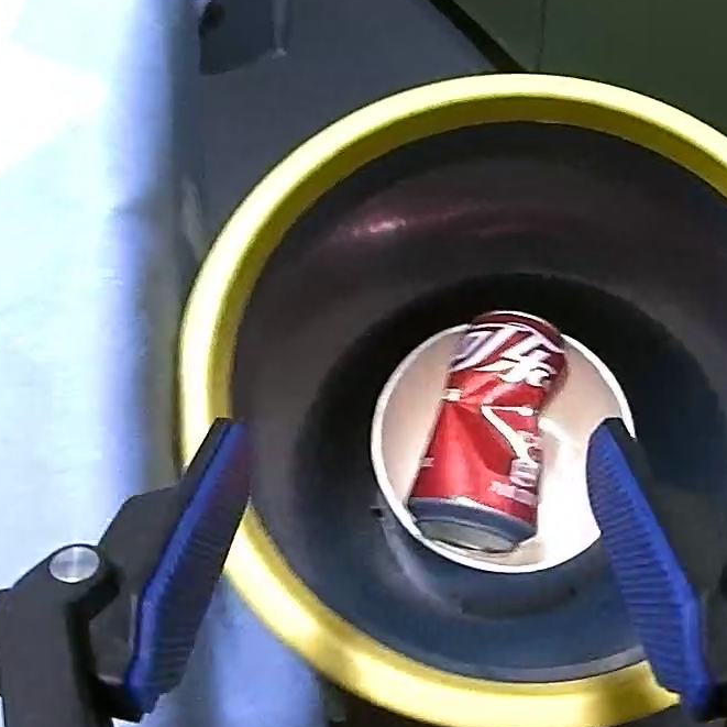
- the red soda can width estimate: 48 millimetres
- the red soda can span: 116 millimetres
